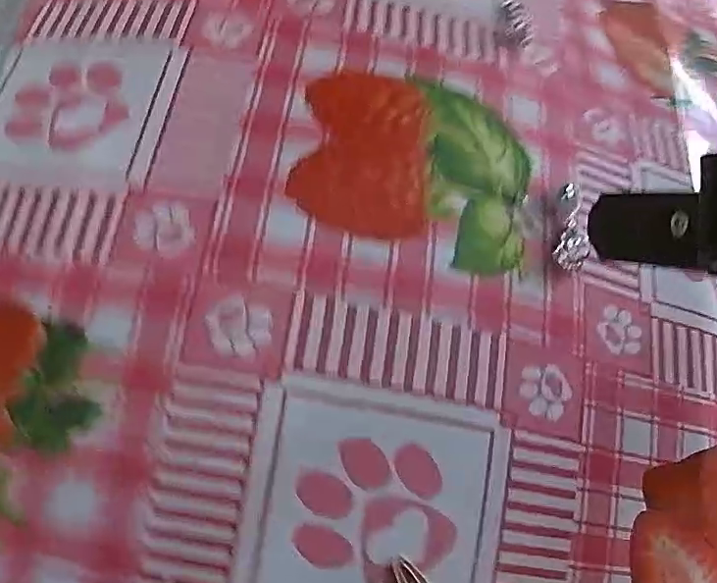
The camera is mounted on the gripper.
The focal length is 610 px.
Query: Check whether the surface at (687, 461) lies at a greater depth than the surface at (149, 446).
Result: yes
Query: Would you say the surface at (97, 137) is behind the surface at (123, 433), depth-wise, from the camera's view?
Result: yes
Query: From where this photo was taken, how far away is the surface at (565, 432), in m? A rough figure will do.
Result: about 0.19 m
